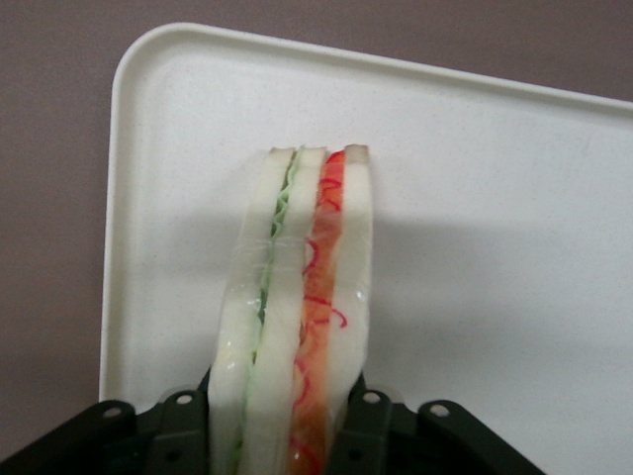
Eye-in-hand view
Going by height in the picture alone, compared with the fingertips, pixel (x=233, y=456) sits lower.
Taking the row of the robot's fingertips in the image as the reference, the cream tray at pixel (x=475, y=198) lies above it.
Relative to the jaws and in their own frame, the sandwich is 5 millimeters right, 35 millimeters up and 37 millimeters back.
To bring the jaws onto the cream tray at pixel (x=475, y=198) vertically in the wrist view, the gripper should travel 69 millimeters up.
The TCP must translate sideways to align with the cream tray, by 93 millimeters right.
